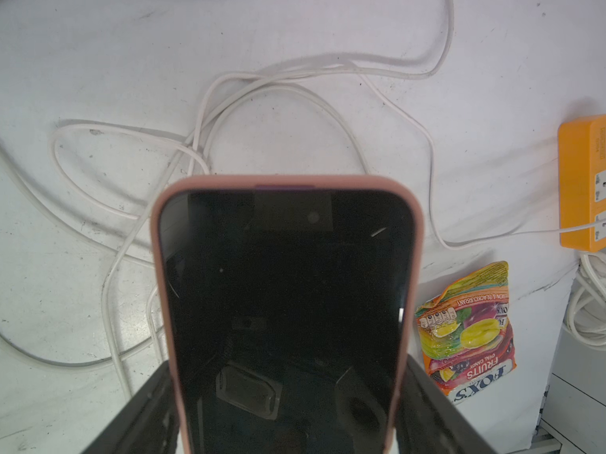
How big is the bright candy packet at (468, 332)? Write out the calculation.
Physical size ≈ 13.4 cm
Edge pixels: (459, 280), (480, 390)
Size in the image = √((480 − 459)² + (390 − 280)²) = 112 px
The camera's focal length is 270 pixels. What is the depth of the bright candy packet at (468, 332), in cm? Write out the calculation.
Depth = focal length × physical size ÷ size in the image = 270 × 13.4 ÷ 112 = 32.3 cm
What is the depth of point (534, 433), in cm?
42.3
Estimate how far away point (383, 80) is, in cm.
25.9
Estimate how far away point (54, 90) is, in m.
0.193
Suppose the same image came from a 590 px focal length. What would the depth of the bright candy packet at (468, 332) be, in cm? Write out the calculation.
Depth = focal length × physical size ÷ size in the image = 590 × 13.4 ÷ 112 = 70.6 cm
